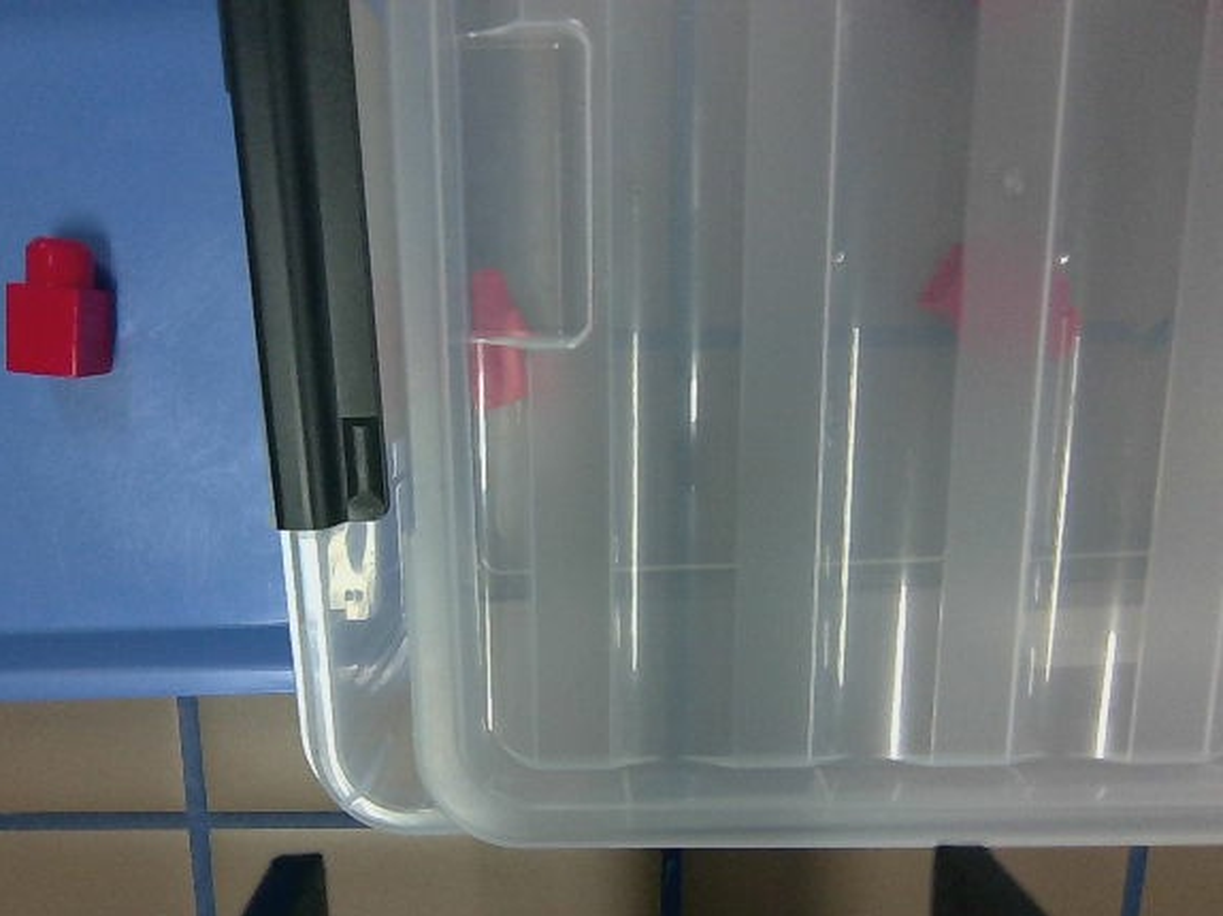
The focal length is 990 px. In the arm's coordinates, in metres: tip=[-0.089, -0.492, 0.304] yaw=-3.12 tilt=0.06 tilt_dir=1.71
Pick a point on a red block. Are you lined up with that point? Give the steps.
Red block: pixel (60, 318)
Where the gripper would land: (572, 522)
Error right in the image ≈ -0.217 m
Error up in the image ≈ 0.099 m
Image right, in the arm's axes = (cos(yaw), sin(yaw)) = (cos(-3.12), sin(-3.12)) = (-1.000, -0.022)
Image up, in the arm's axes = (-sin(yaw), cos(yaw)) = (0.022, -1.000)
Move = error right · image right + error up · image up = -0.217 · (-1.000, -0.022) + 0.099 · (0.022, -1.000) = (0.219, -0.094) m
Goal = tip + move = (-0.089, -0.492) + (0.219, -0.094) = (0.130, -0.586) m
Length of the move = √(0.219² + (-0.094)²) = 0.238 m
Lined up (within 0.02 m)? 0.238 ≥ 0.02, so no
